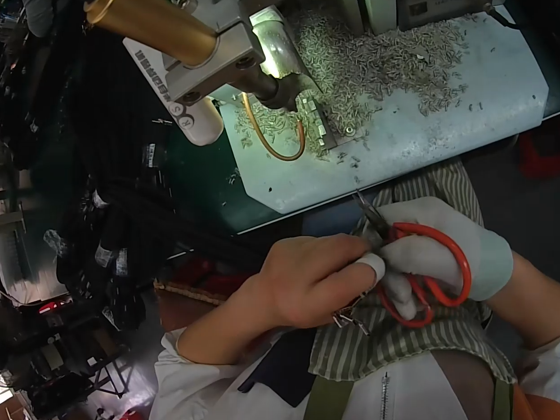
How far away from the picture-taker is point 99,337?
153.4 centimetres

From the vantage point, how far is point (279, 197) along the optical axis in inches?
12.43

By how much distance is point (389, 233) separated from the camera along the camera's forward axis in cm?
18.8

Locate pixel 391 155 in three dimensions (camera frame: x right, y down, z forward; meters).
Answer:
(0.114, -0.055, 0.261)

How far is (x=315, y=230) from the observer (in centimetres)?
48.3

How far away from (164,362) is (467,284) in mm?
358

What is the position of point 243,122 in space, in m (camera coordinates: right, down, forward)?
(-0.043, -0.104, 0.318)

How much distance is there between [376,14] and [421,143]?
0.139 meters

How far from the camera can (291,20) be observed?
0.273m

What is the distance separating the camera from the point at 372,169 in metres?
0.272

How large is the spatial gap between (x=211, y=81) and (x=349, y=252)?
0.412ft

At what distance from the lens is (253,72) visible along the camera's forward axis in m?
0.121

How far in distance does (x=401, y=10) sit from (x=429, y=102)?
0.102 metres

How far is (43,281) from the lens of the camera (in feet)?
2.334

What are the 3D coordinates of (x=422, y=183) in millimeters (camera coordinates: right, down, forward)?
(240, -44, 421)

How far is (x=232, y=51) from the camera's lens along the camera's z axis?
0.286 feet
